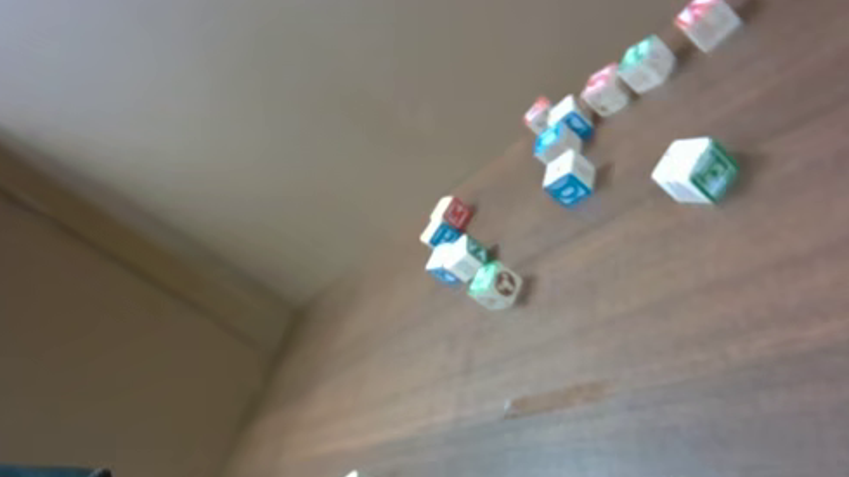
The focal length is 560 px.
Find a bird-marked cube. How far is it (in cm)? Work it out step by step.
Position in the image: (494, 285)
Opposite edges: (476, 274), (515, 300)
Size in the image = √((515 − 476)² + (300 − 274)²) = 47 px
True size ≈ 4.1 cm
Distance from the camera = focal length × true size / size in the image = 560 × 4.1 / 47 = 48.9 cm
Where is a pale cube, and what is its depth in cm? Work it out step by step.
Position in the image: (648, 61)
Opposite edges: (630, 49), (663, 82)
Size in the image = √((663 − 630)² + (82 − 49)²) = 47 px
True size ≈ 4.1 cm
Distance from the camera = focal length × true size / size in the image = 560 × 4.1 / 47 = 48.9 cm
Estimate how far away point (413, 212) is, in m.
0.842
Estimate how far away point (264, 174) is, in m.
0.877
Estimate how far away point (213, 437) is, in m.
1.003
